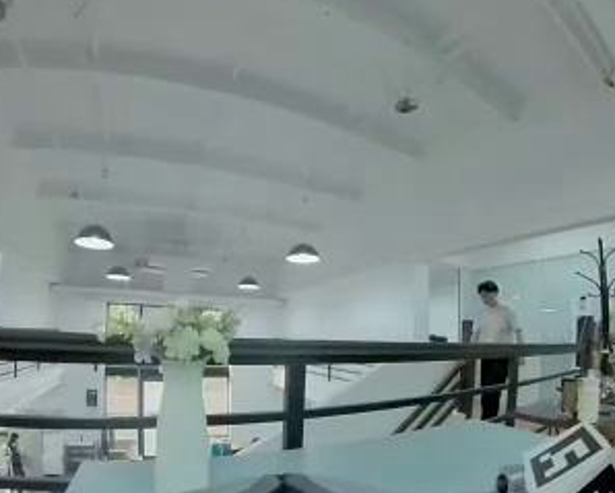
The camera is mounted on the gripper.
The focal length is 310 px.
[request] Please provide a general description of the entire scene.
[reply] The photo shows a bright, white-walled interior with a high ceiling, seen from an upper level beside a dark railing. A white vase of flowers stands in the foreground near a pale table surface, and a person in a light top and dark trousers stands on the right. Beyond the railing is an open space with hanging lamps and tall windows.
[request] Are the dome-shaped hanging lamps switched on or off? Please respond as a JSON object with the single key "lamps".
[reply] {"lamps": "on"}
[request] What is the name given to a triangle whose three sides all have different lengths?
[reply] A scalene triangle
[request] Estimate how far from the lens the spot at pixel <310, 130> is.
[reply] Around 4.11 metres.
[request] Depth check: which is nearer the camera, the dark railing at <17, 347> or the spot at pixel <172, 423>?
[reply] The spot at pixel <172, 423> is nearer.
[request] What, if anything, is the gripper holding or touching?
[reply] The gripper does not appear to be holding or touching anything.
[request] From where the camera sits, does the spot at pixel <29, 205> lie nearer than the spot at pixel <230, 44>? (Y/N)
[reply] N
